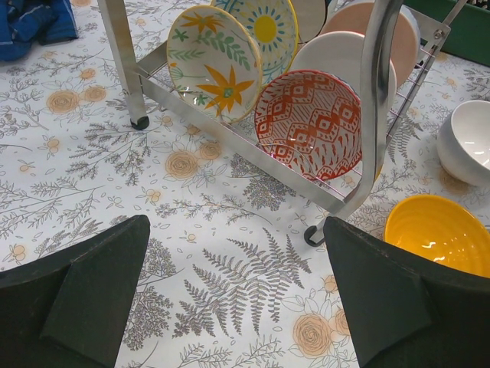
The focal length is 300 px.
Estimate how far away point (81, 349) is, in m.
0.088
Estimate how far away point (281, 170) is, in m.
0.303
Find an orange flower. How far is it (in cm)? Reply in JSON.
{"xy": [227, 91], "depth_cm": 36.4}
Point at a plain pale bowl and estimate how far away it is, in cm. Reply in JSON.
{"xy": [472, 114], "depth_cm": 40.2}
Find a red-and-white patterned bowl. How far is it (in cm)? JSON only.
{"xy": [307, 110], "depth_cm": 32.1}
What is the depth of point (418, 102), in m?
0.467
